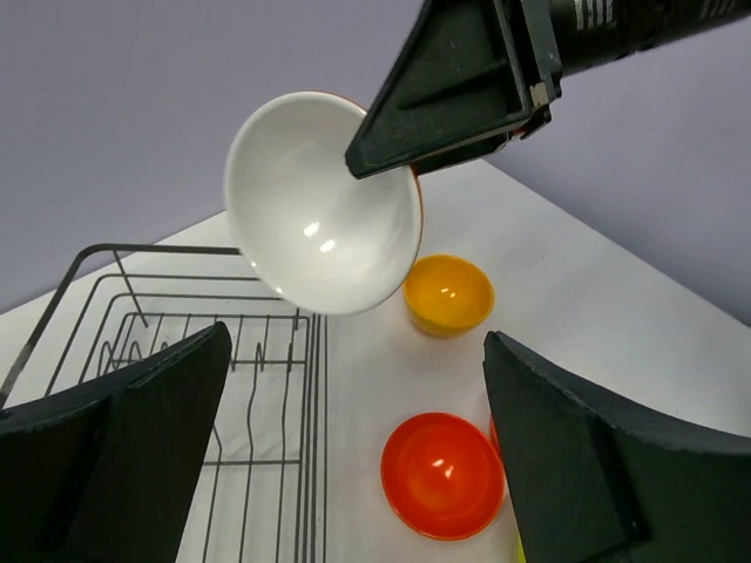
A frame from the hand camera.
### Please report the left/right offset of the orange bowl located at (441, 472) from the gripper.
right 7.1 centimeters

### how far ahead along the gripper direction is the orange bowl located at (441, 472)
6.2 centimeters

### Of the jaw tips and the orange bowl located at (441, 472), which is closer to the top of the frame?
the jaw tips

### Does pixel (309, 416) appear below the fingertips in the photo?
yes

